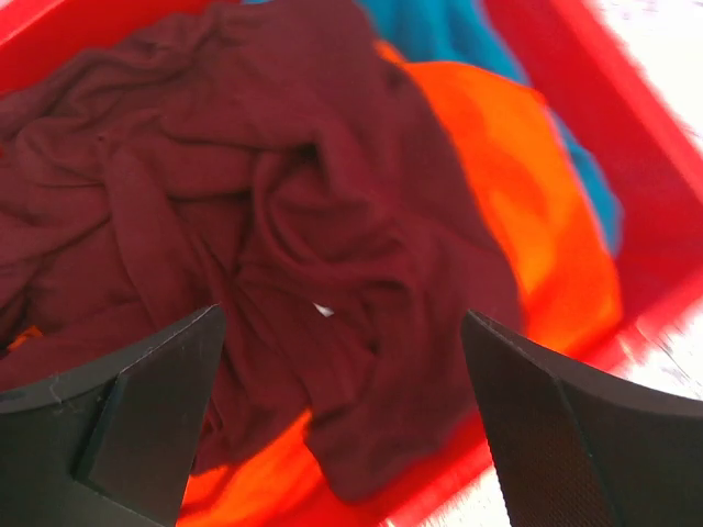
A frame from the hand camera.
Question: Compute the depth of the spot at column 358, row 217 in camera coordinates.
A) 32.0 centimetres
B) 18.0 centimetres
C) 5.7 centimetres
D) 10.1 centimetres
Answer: B) 18.0 centimetres

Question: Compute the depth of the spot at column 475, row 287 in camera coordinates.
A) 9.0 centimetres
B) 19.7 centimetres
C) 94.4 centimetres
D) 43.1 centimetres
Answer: B) 19.7 centimetres

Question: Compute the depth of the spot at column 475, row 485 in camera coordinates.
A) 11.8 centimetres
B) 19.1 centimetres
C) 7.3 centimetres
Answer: B) 19.1 centimetres

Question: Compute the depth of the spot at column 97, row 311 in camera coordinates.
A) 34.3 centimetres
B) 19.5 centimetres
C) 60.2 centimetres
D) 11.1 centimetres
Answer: B) 19.5 centimetres

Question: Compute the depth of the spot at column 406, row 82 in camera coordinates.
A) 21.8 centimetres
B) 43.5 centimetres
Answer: A) 21.8 centimetres

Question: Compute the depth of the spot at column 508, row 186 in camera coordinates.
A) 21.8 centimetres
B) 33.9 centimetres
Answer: A) 21.8 centimetres

